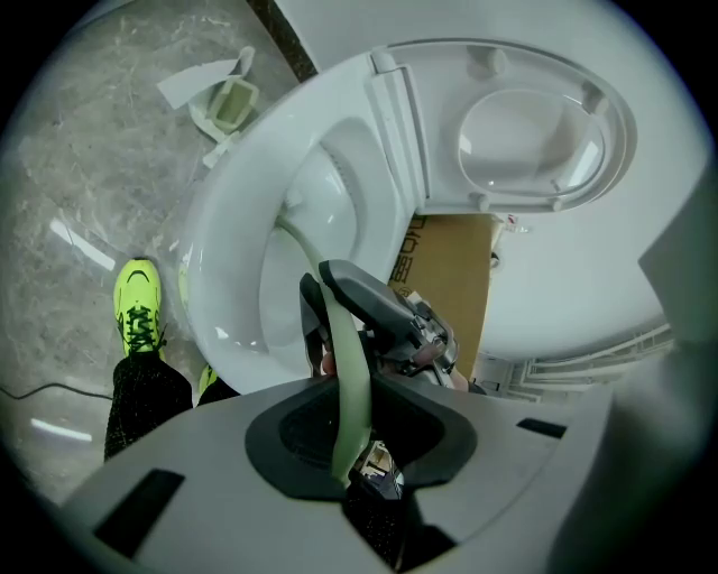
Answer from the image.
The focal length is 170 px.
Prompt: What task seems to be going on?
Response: Cleaning a toilet with a brush

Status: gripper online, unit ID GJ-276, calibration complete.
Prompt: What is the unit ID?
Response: GJ-276

Prompt: does the camera sit more than 20 cm from the handle seen at (349, 370)
Response: no

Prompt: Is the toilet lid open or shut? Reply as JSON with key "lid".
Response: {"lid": "open"}

Prompt: What's the length of the vector from the spot at (208, 342) to the spot at (444, 346)?
Response: about 21.7 cm

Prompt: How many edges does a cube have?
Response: A cube has 12 edges.

Prompt: how far is the handle seen at (349, 370) from the spot at (440, 315) in real life
Response: about 34.3 cm

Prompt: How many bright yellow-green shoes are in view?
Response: Two bright yellow-green shoes are in view, one of them mostly hidden.

